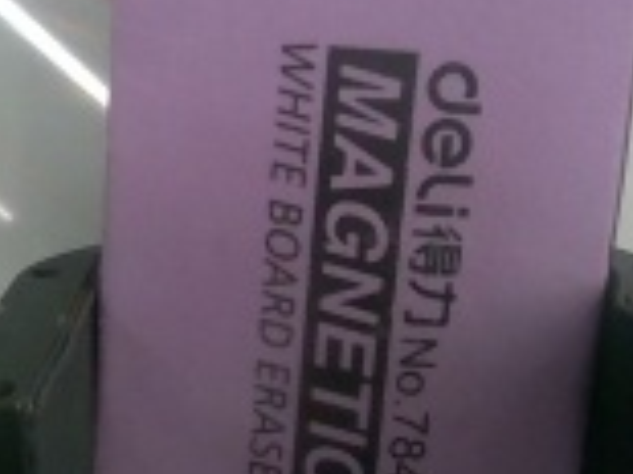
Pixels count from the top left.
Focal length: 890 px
Can you measure the surface at column 455, row 210 to the eraser at column 381, row 263? Use a full sentence. The surface at column 455, row 210 and the eraser at column 381, row 263 sit about 0.8 cm from each other.
Need depth of the eraser at column 381, row 263 from the camera. Use a full sentence. In camera coordinates, the eraser at column 381, row 263 has a depth of 8.1 cm.
How far from the camera would you say the surface at column 581, row 333 is? Use a full sentence. The picture puts the surface at column 581, row 333 at a depth of 8.3 cm.
Judge whether the surface at column 341, row 63 lies more than 3 cm away from the camera. yes
